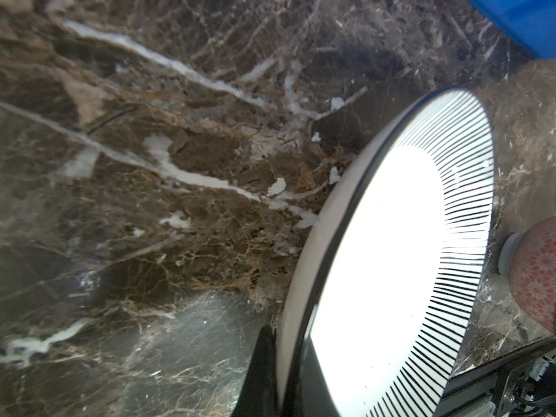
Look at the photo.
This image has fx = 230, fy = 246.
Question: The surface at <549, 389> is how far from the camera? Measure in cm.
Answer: Around 31.8 centimeters.

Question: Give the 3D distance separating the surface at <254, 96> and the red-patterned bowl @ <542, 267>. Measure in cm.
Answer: Around 27.7 centimeters.

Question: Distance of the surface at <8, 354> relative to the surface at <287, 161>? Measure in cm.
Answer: Around 14.5 centimeters.

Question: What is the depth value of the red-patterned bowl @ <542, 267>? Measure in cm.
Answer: Around 20.0 centimeters.

